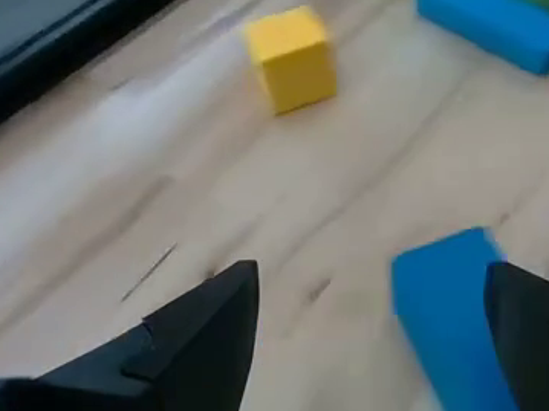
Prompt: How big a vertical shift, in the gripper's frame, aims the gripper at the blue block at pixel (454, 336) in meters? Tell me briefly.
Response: Should be 0.019m down.

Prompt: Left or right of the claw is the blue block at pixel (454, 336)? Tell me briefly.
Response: From what I can see, right.

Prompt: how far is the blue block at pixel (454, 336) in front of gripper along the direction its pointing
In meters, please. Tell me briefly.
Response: Approx. 0.010m.

